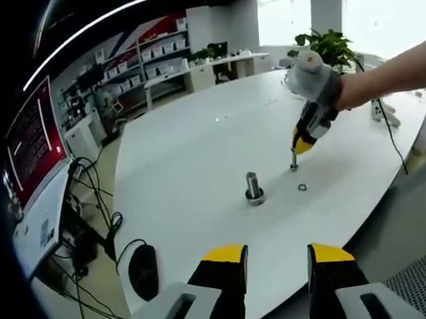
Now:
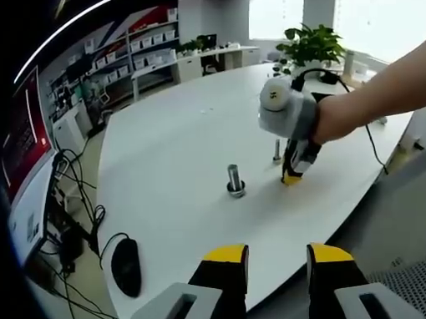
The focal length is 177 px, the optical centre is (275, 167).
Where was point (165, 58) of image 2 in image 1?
[177, 67]
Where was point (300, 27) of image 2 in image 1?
[309, 32]
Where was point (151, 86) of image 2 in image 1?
[164, 95]
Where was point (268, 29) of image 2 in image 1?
[278, 35]
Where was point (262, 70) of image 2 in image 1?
[275, 77]
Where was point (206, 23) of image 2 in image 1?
[216, 32]
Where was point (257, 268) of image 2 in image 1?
[275, 273]
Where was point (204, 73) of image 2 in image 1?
[217, 82]
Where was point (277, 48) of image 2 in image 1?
[289, 54]
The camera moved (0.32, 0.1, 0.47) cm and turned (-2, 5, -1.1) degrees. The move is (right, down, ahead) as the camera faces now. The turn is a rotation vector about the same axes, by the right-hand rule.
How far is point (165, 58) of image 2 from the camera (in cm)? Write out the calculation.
Match in image 1: (177, 67)
Lens distortion: too large to triangulate
Depth ≈ 235.9 cm
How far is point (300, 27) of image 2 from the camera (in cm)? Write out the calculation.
Match in image 1: (309, 32)
Lens distortion: too large to triangulate
Depth ≈ 267.0 cm
